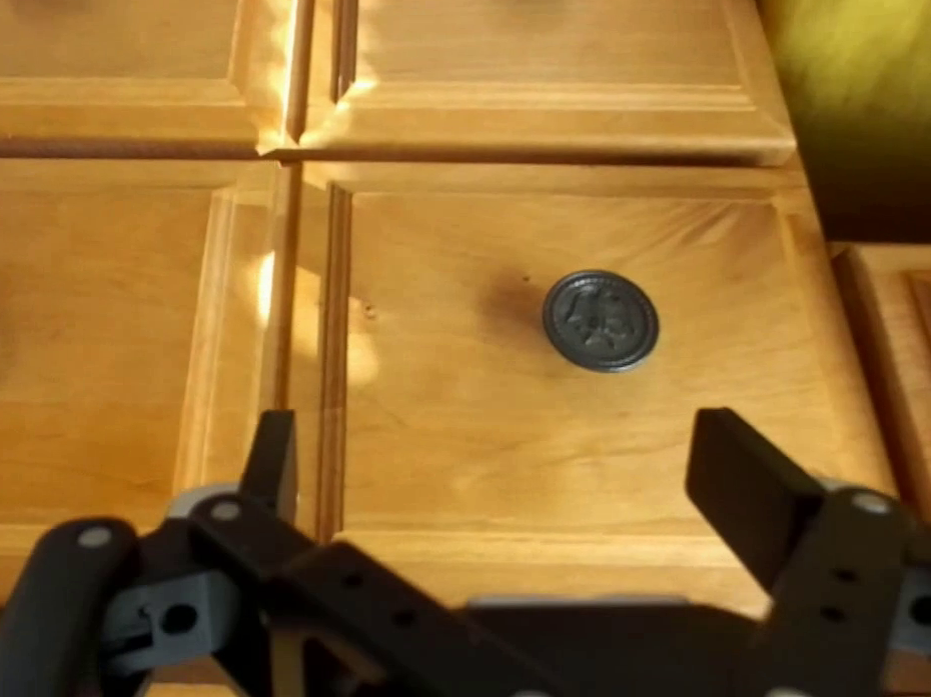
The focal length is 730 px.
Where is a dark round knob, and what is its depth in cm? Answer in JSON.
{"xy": [600, 320], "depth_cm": 19.7}
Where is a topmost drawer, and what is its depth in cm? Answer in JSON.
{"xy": [445, 246], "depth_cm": 23.0}
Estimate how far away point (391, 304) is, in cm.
22.1
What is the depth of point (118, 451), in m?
0.202
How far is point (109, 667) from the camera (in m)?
0.092
